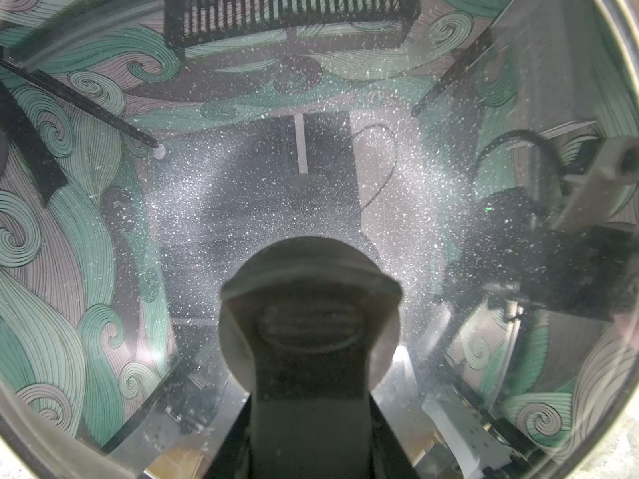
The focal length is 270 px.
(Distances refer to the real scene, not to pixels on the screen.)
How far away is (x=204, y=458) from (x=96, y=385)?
70 mm

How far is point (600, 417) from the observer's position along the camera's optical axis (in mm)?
131

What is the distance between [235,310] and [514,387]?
16.9 centimetres

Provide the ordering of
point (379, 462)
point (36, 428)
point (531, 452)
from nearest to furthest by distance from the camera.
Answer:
point (379, 462), point (36, 428), point (531, 452)

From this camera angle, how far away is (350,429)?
0.221 ft

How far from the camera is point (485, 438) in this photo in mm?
146

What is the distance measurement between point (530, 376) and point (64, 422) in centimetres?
24.4

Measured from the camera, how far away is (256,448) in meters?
0.065

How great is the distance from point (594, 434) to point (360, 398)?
143 mm

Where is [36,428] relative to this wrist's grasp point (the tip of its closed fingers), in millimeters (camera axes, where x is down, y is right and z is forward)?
(29, -127, 22)

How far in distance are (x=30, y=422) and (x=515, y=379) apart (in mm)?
246

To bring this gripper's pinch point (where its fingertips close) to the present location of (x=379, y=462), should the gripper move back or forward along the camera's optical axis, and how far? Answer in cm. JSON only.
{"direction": "back", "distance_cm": 3.1}

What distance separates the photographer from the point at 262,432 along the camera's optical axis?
0.066 m

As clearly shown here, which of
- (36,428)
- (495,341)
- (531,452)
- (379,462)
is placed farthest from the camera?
(495,341)

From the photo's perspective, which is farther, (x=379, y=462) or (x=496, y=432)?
(x=496, y=432)

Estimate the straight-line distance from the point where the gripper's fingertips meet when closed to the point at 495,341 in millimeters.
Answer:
130

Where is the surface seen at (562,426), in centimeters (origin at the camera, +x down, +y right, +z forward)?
(8.8, 12.2, 13.7)

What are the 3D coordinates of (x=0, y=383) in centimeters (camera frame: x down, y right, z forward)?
(6.1, -14.6, 11.5)

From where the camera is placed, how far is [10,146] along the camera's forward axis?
0.125 meters

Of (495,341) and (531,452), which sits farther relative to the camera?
(495,341)

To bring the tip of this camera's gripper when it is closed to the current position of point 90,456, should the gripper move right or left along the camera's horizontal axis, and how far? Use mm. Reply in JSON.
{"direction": "left", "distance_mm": 108}

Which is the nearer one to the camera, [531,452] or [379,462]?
[379,462]

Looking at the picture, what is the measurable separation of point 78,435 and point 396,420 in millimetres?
171

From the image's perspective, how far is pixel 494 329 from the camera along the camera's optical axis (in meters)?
0.167

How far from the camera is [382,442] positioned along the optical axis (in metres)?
0.068

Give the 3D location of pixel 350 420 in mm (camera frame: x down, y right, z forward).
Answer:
(43, 8, 68)

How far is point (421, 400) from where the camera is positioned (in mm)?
167
